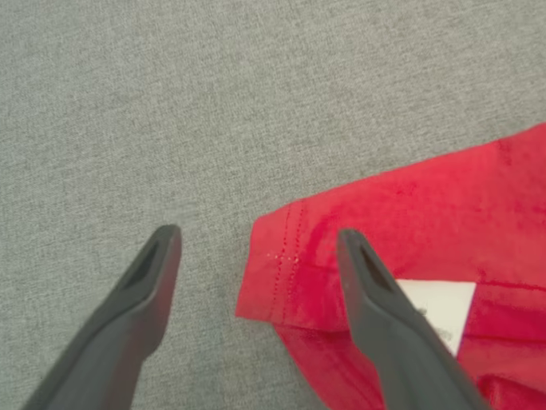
Is point (164, 73) or is point (158, 275) the farther one from the camera?
=> point (164, 73)
Which of these is closer to the viewer: point (217, 316) or point (140, 272)?
=> point (140, 272)
How far into the scene is point (530, 112), counting from the camera? A rough figure will do.
=> 17 centimeters
how far away is point (168, 205) from point (140, 272)
A rough figure will do.
=> 9 centimeters
Tell me the distance between the camera and point (168, 205). A rough figure will do.
=> 18 centimeters
Find the depth of point (169, 67). A rough figure will do.
=> 20 centimeters
